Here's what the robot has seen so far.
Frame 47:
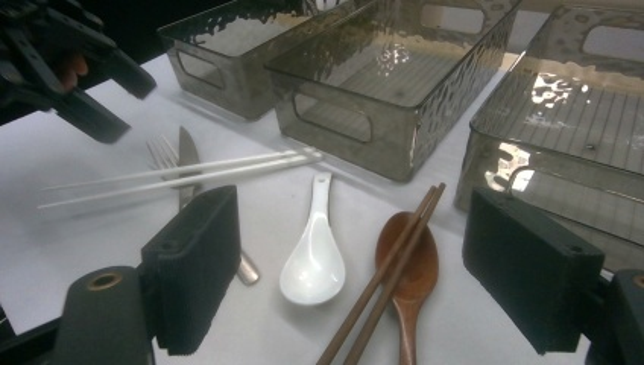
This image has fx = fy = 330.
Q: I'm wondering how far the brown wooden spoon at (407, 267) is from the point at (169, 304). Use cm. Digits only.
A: 17.5
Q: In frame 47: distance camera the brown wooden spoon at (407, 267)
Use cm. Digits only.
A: 21.5
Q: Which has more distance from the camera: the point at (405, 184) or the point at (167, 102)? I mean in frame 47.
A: point at (167, 102)
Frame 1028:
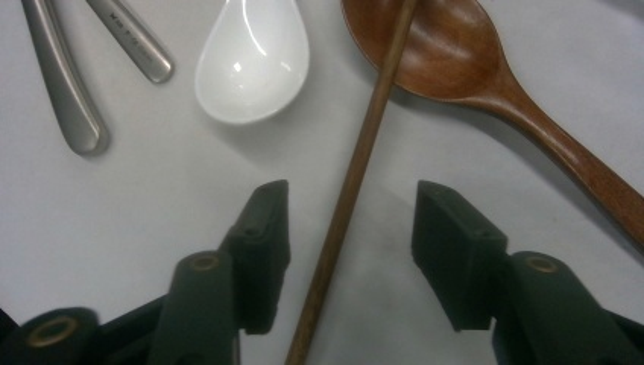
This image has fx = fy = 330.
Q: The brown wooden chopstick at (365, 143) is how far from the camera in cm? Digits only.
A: 11.6
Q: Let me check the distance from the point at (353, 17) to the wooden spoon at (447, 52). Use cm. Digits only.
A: 3.6
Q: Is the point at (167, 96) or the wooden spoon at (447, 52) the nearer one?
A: wooden spoon at (447, 52)
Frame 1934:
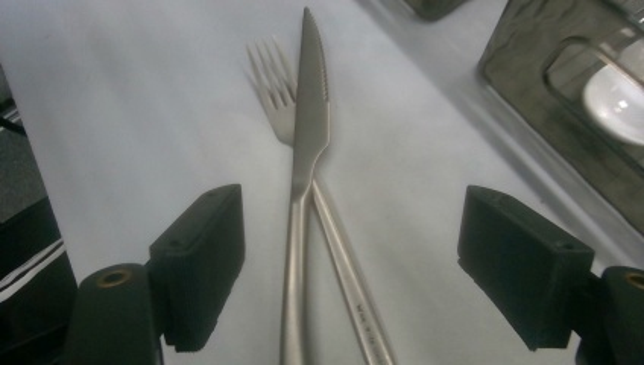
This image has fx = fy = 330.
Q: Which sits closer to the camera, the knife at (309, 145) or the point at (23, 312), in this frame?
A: knife at (309, 145)
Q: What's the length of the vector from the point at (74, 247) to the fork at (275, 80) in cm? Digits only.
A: 15.9
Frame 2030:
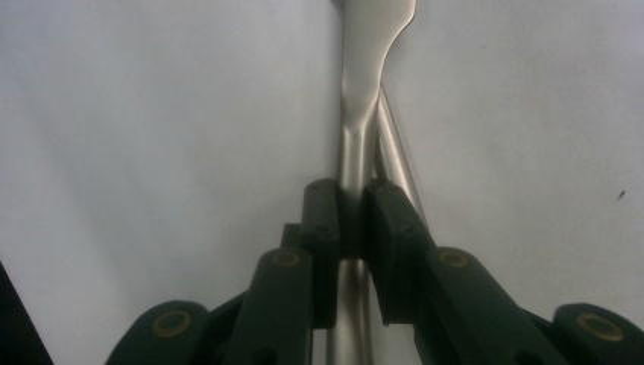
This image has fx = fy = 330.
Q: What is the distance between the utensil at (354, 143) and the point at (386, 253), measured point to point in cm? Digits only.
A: 3.1
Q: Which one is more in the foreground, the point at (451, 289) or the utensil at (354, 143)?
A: point at (451, 289)
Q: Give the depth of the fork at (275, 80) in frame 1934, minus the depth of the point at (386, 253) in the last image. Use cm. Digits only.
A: 13.7
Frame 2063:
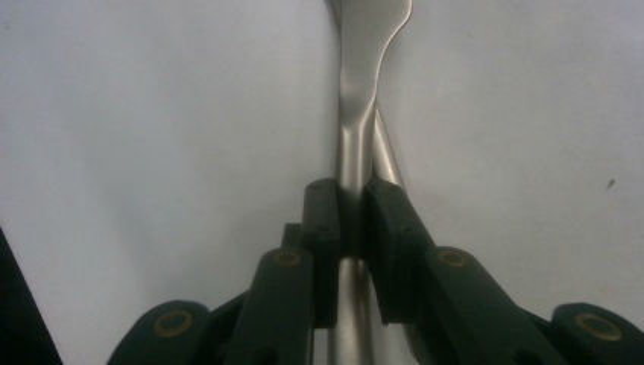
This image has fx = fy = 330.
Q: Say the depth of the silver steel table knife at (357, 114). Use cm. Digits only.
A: 9.0
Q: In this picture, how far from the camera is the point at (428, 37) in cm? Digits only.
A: 10.7
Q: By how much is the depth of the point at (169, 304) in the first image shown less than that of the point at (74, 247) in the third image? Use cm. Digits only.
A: 13.1
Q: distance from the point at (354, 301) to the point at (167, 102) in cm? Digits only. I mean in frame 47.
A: 35.4
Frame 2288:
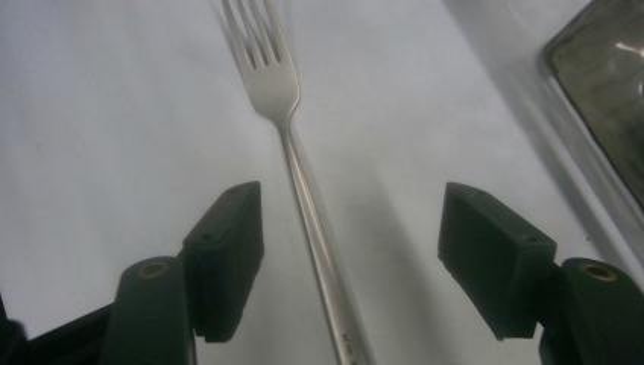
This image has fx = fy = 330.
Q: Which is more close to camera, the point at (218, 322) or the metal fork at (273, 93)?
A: point at (218, 322)
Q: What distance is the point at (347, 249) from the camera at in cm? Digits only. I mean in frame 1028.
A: 12.6
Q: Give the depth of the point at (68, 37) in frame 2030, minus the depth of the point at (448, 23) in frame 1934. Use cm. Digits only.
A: -9.4
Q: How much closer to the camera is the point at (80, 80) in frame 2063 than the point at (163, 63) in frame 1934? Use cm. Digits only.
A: 10.8
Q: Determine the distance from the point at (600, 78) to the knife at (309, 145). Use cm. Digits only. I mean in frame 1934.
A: 12.9
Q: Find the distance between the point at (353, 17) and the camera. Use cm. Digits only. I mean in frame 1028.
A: 11.8
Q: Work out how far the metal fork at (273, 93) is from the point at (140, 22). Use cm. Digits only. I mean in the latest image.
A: 7.7
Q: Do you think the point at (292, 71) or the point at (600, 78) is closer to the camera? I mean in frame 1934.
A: point at (600, 78)
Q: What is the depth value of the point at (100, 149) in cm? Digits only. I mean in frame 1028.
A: 14.0
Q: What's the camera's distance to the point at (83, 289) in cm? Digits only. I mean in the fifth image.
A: 12.1
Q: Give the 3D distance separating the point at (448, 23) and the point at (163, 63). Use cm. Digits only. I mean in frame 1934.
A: 18.9
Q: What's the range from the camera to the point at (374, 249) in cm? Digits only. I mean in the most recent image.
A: 13.8
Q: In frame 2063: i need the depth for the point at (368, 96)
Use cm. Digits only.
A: 9.1
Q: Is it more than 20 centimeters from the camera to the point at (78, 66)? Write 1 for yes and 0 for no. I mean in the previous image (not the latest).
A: 0
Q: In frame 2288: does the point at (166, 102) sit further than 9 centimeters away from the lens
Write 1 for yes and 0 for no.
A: 1
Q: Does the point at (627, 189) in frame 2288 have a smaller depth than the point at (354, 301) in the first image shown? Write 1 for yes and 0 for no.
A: 1
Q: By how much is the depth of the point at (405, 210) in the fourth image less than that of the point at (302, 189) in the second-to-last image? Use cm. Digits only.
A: 3.7
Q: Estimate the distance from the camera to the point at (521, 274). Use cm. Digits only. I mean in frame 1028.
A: 6.3
